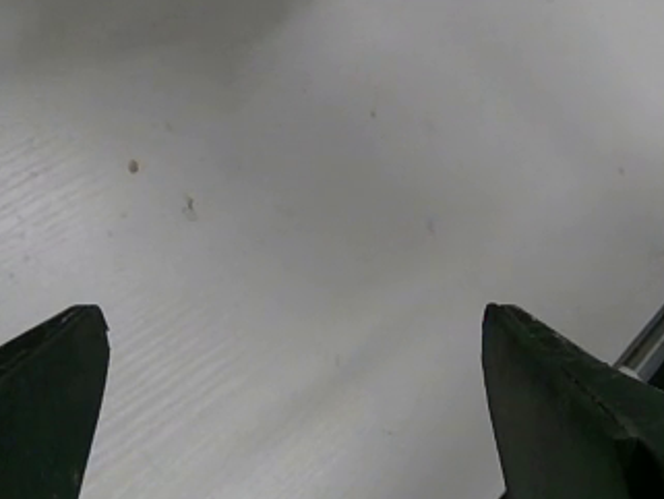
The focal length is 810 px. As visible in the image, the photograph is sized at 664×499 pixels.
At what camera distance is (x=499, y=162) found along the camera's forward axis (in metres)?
0.422

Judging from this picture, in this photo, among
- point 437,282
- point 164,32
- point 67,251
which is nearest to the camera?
point 67,251

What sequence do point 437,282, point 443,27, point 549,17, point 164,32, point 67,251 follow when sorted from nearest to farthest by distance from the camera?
point 67,251 < point 164,32 < point 437,282 < point 443,27 < point 549,17

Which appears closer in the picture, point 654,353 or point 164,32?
point 164,32

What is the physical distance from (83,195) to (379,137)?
0.145 m

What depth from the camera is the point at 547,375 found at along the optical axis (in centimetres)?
10.7

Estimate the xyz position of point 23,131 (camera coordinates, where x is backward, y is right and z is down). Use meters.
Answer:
(-0.301, -0.116, -0.044)

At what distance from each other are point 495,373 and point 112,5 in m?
0.259

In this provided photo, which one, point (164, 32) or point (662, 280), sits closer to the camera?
point (164, 32)

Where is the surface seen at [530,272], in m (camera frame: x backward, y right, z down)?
(-0.411, 0.100, 0.011)

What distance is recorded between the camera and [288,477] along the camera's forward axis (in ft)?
1.040

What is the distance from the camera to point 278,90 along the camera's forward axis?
1.196 ft

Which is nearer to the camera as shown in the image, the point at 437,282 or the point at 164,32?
the point at 164,32

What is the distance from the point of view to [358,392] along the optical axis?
34.3cm

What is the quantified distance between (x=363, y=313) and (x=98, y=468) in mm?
129

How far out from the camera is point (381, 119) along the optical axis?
39.0cm

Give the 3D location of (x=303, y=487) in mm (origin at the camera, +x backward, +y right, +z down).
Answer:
(-319, -11, 93)

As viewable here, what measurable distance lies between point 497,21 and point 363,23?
0.305ft

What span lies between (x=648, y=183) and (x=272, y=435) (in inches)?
11.27

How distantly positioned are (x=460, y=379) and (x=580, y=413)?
282mm

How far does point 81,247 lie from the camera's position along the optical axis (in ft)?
0.986

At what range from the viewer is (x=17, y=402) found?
0.349ft

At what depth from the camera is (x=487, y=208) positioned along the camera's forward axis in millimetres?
409
